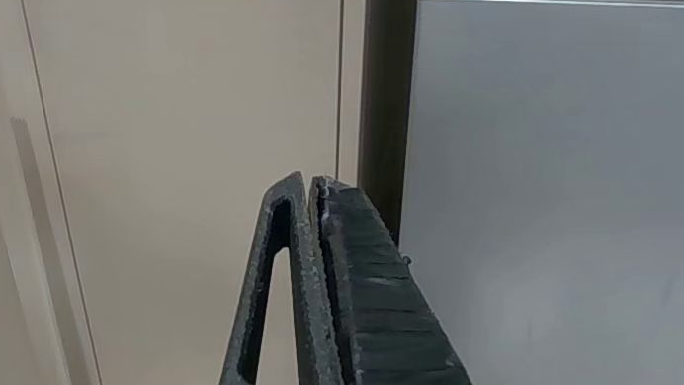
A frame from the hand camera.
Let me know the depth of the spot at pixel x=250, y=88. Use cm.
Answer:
57.8 cm.
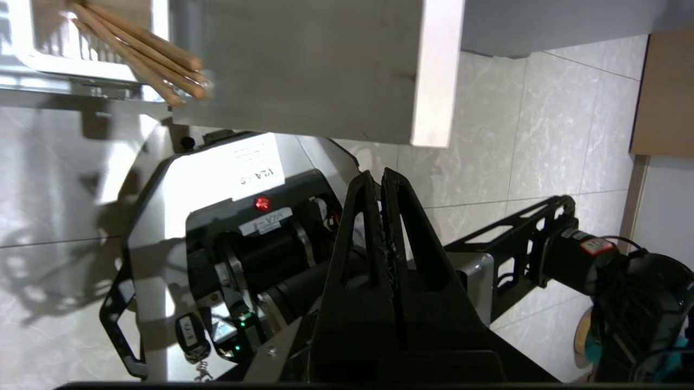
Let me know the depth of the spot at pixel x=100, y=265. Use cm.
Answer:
75.0 cm.
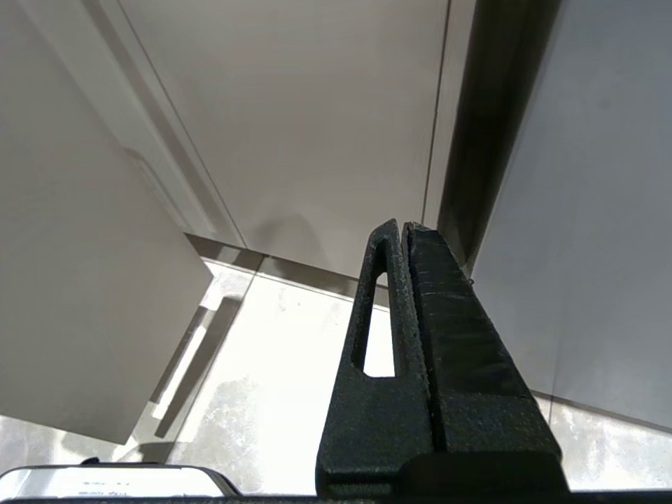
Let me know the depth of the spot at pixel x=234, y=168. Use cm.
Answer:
62.1 cm.
